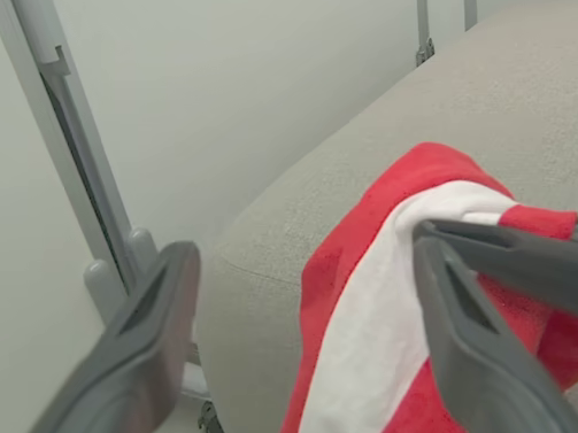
- which one closer to camera, the surface at column 25, row 103 or the surface at column 151, row 196?
- the surface at column 25, row 103
- Give an estimate of the distance between the surface at column 248, row 384 and the surface at column 25, row 103.
- 400 mm
- Which of these two is further from the camera: the surface at column 248, row 384, the surface at column 298, row 136?
- the surface at column 298, row 136
- Estimate the distance between the camera and the surface at column 106, row 74.
- 719 mm
- What is the distance between the camera and the surface at column 135, row 140?
- 771 mm
- In three-dimensional space, how far apart are the surface at column 106, row 74 and the surface at column 298, row 136?
- 453 mm
- Find the depth of the surface at column 438, row 84.
- 727 mm
